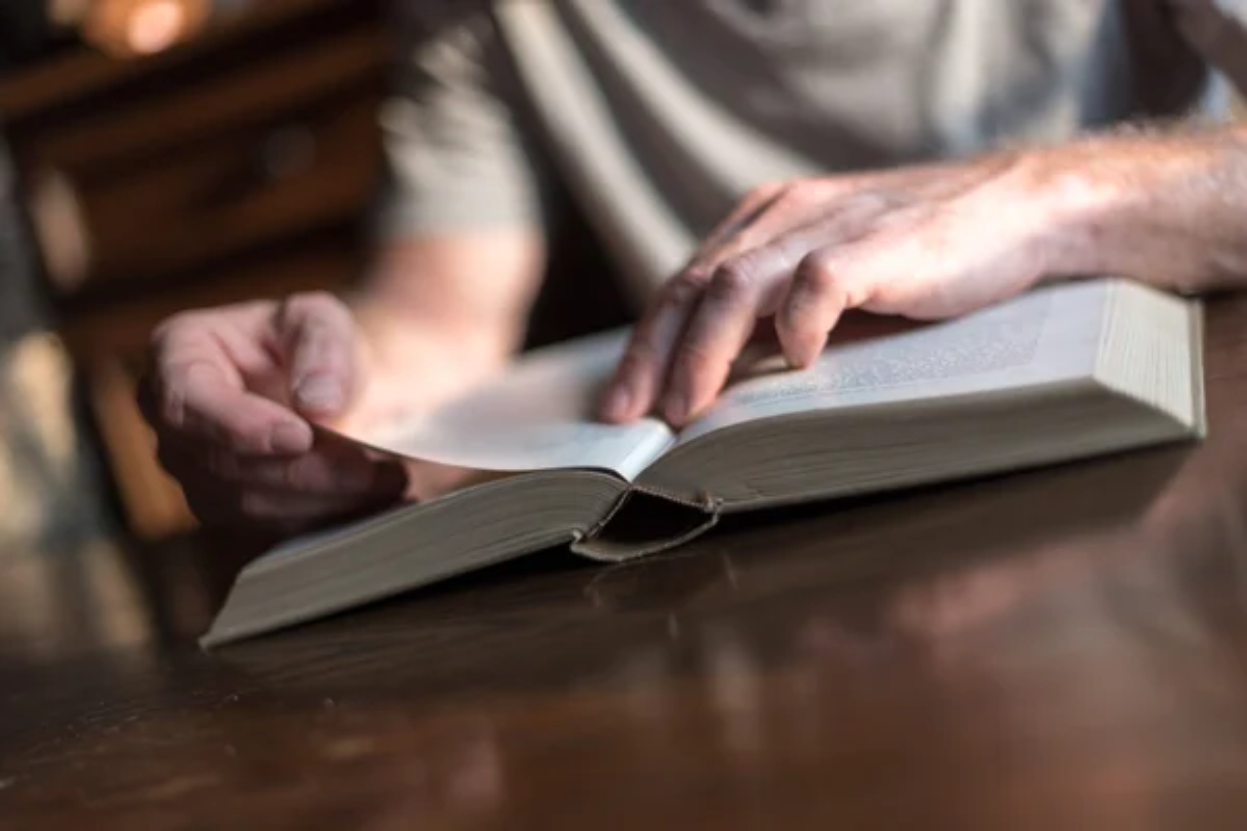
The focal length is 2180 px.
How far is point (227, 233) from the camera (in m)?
1.45
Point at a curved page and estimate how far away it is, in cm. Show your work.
Position in the image: (535, 418)
Edge pixels: (356, 439), (659, 422)
Apparent size = sqrt((659 - 356)^2 + (439 - 422)^2) = 303 px
Physical size ≈ 9.6 cm
Depth = focal length * physical size / apparent size = 2180 * 9.6 / 303 = 69.1 cm
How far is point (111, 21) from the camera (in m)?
1.51
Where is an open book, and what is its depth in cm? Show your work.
Position in the image: (753, 445)
Edge pixels: (237, 578), (1194, 345)
Apparent size = sqrt((1194 - 237)^2 + (578 - 345)^2) = 985 px
Physical size ≈ 27.2 cm
Depth = focal length * physical size / apparent size = 2180 * 27.2 / 985 = 60.2 cm
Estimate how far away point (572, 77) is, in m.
1.03
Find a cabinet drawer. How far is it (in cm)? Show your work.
Position in the image: (210, 171)
Edge pixels: (40, 237), (381, 92)
Apparent size = sqrt((381 - 40)^2 + (237 - 92)^2) = 371 px
Physical size ≈ 24.9 cm
Depth = focal length * physical size / apparent size = 2180 * 24.9 / 371 = 146.3 cm
